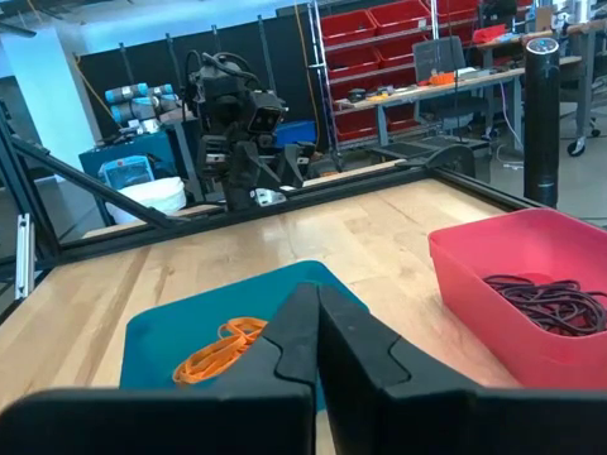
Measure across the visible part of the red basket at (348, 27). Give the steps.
Actual size ≈ 43.5 cm
Opposite edges: (322, 32), (373, 22)
Apparent size = √((373 − 322)² + (32 − 22)²) = 52 px
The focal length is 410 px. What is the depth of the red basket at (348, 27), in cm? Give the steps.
Distance from the camera = focal length × actual size / apparent size = 410 × 43.5 / 52 = 343.0 cm
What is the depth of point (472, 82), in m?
2.93
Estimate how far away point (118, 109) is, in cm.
278.9
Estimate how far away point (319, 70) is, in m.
3.55
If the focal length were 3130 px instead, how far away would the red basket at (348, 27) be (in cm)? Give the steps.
Distance from the camera = focal length × actual size / apparent size = 3130 × 43.5 / 52 = 2618.4 cm
